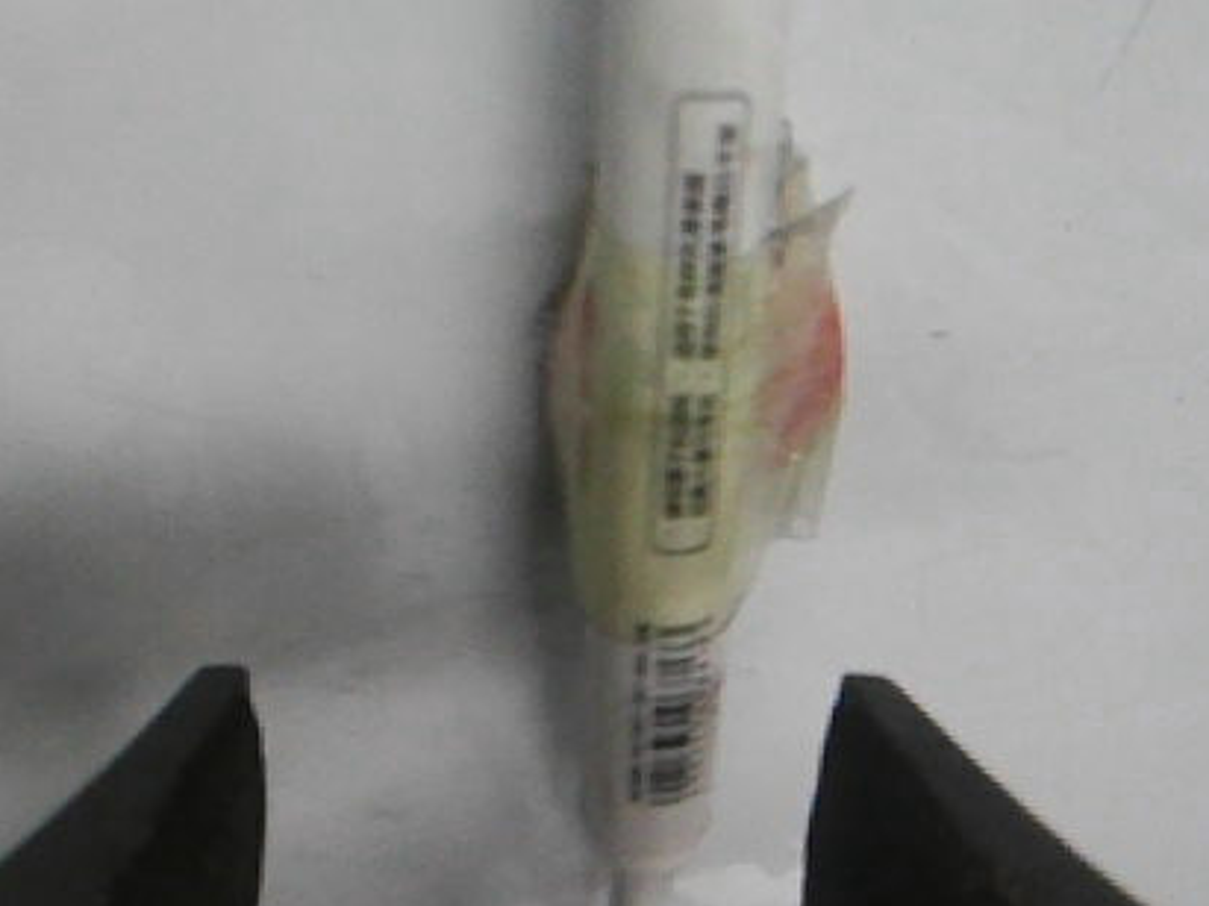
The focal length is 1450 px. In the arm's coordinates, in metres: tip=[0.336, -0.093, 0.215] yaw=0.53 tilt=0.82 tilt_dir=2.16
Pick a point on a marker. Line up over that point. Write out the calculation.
Marker: pixel (692, 419)
Spot straight below the gripper: (555, 892)
Gap right in the picture ≈ 0.014 m
Gap up in the picture ≈ 0.031 m
Picture right, in the arm's axes = (cos(yaw), sin(yaw)) = (cos(0.53), sin(0.53)) = (0.863, 0.506)
Picture up, in the arm's axes = (-sin(yaw), cos(yaw)) = (-0.506, 0.863)
Move = gap right * picture right + gap up * picture up = 0.014 * (0.863, 0.506) + 0.031 * (-0.506, 0.863) = (-0.004, 0.034) m
Target = tip + move = (0.336, -0.093) + (-0.004, 0.034) = (0.332, -0.059) m
Distance to move = sqrt((-0.004)^2 + 0.034^2) = 0.034 m
Lined up already (within 0.02 m)? 0.034 >= 0.02, so no
